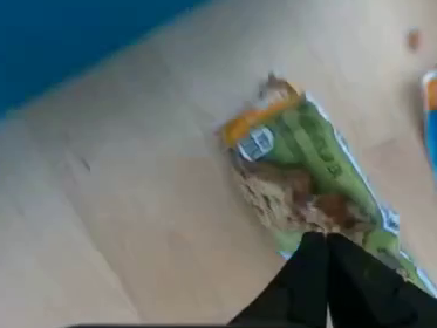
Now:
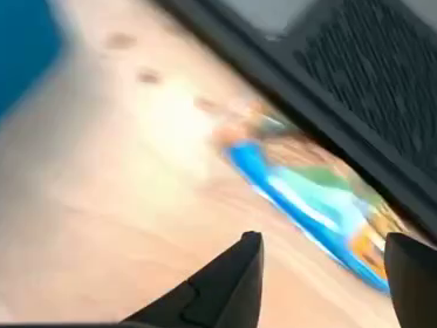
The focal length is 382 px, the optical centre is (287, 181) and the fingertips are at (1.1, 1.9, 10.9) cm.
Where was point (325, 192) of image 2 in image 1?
out of view
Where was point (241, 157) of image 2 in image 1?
out of view
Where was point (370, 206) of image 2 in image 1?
out of view
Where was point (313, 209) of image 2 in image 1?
out of view
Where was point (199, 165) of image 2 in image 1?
[379, 116]
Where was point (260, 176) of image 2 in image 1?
out of view
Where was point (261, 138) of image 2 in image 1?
out of view
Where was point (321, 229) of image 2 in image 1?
out of view
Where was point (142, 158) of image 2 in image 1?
[316, 92]
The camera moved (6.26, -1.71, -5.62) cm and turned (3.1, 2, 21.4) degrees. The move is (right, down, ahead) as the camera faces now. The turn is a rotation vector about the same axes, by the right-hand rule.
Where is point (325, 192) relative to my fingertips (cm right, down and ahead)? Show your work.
Match in image 1: out of view, so can't triangulate
Depth ≈ 18.7 cm
Right of the camera = (x - centre x) × depth / focal length = (325 - 287) × 18.7 / 382 = 1.9 cm
Down from the camera = (y - centre y) × depth / focal length = (192 - 181) × 18.7 / 382 = 0.5 cm
From the fingertips = (right, down, depth) - fingertips = (1.9, 0.5, 18.7) - (1.1, 1.9, 10.9) = (0.8, -1.4, 7.8) cm
Between the fingers? no
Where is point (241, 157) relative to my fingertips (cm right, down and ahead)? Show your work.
Match in image 1: out of view, so can't triangulate
Depth ≈ 18.6 cm
Right of the camera = (x - centre x) × depth / focal length = (241 - 287) × 18.6 / 382 = -2.2 cm
Down from the camera = (y - centre y) × depth / focal length = (157 - 181) × 18.6 / 382 = -1.2 cm
From the fingertips = (right, down, depth) - fingertips = (-2.2, -1.2, 18.6) - (1.1, 1.9, 10.9) = (-3.3, -3.1, 7.7) cm
Between the fingers? no
